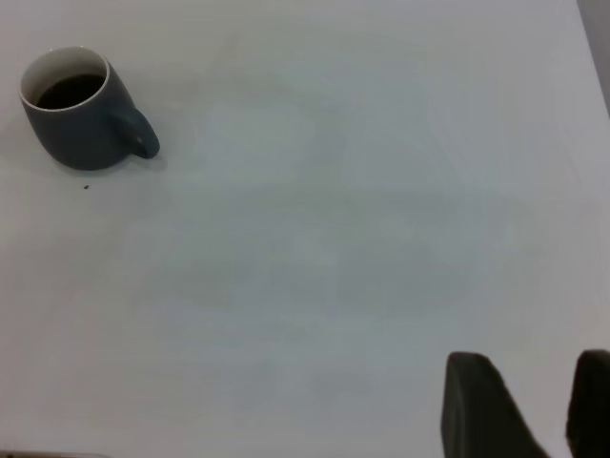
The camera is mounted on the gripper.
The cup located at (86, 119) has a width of 3.8 in.
